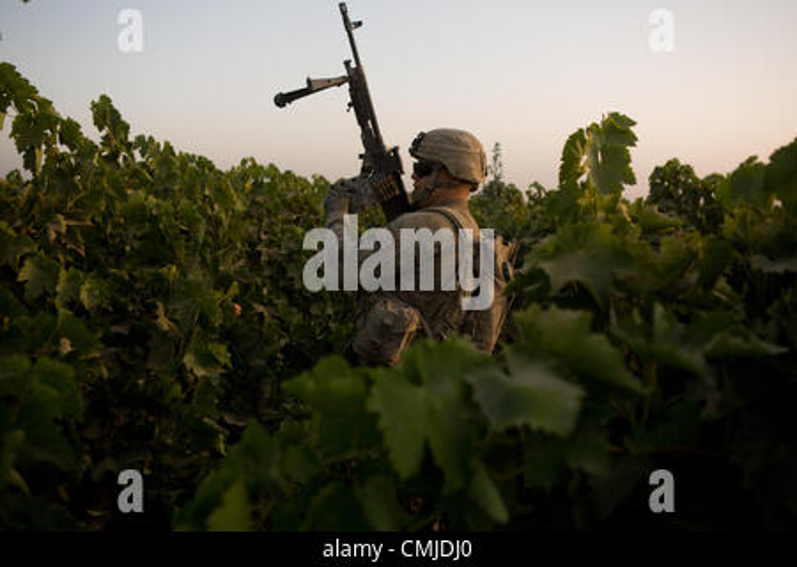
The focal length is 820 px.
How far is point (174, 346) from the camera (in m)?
2.605
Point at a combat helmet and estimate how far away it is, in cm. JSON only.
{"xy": [452, 153], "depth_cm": 295.4}
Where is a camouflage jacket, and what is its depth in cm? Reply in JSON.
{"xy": [410, 305], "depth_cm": 290.5}
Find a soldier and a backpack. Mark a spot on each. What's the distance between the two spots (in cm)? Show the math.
Soldier: at (429, 211), depth ≈ 286.9 cm
Backpack: at (502, 277), depth ≈ 293.2 cm
Difference across the image ≈ 34.6 cm
Depth difference = 293.2 - 286.9 = 6.3 cm
Distance = sqrt(difference across the image^2 + depth difference^2) = sqrt(34.6^2 + 6.3^2) = 35.2 cm
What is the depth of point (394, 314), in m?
2.836
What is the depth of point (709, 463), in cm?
141.3
